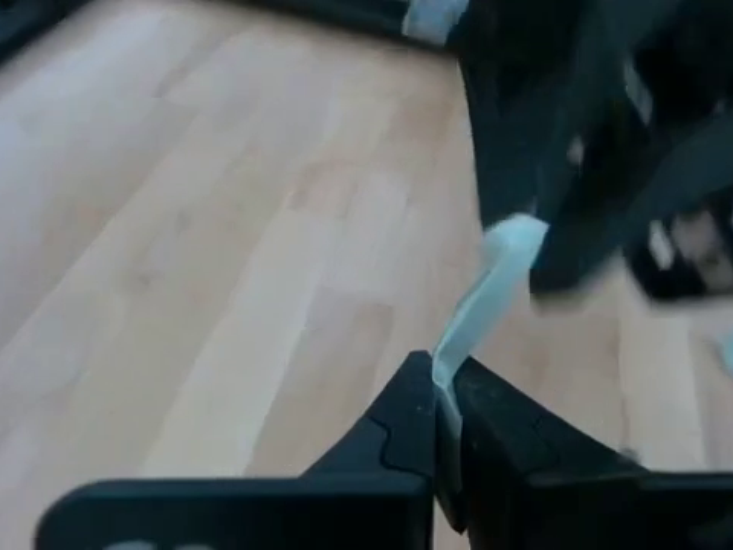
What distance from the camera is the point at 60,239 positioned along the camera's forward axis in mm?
306

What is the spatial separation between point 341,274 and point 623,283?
192mm

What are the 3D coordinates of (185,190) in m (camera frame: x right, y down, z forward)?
(-0.122, -0.057, 0.340)

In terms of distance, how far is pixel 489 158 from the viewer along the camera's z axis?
4.41 inches

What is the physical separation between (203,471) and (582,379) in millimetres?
210

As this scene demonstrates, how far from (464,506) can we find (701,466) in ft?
0.802

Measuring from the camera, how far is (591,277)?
10.4cm

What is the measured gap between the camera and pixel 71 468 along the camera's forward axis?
23.0cm

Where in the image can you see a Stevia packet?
[495, 291]

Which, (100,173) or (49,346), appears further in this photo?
(100,173)

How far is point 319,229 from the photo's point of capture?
0.331 meters

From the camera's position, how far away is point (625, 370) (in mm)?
287

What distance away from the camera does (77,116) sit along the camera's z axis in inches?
14.65

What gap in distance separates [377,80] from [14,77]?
0.941 feet

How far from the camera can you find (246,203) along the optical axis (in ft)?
1.110

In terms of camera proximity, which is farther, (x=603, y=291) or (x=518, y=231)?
(x=603, y=291)

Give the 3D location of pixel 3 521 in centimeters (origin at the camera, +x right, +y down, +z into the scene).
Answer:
(-15.5, 10.5, 21.5)

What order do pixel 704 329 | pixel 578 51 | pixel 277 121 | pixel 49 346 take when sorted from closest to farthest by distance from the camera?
pixel 578 51 → pixel 49 346 → pixel 704 329 → pixel 277 121
